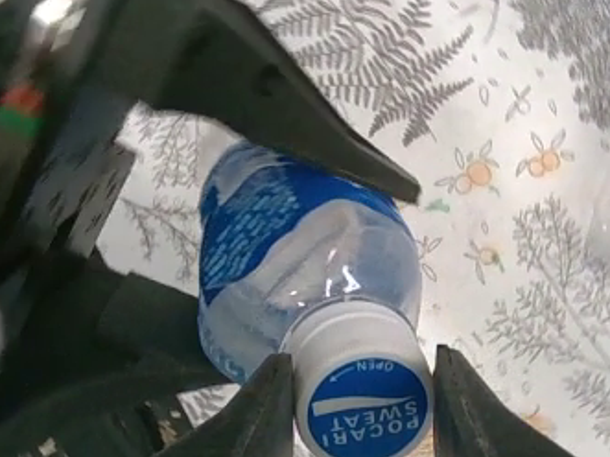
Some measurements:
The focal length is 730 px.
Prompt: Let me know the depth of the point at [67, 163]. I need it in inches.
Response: 5.8 in

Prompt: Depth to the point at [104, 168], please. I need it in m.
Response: 0.187 m

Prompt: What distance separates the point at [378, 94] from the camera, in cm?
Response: 38.5 cm

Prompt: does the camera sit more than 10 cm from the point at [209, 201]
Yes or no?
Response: Yes

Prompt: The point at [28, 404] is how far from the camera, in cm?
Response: 15.8 cm

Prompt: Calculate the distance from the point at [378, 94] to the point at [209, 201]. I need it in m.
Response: 0.187 m

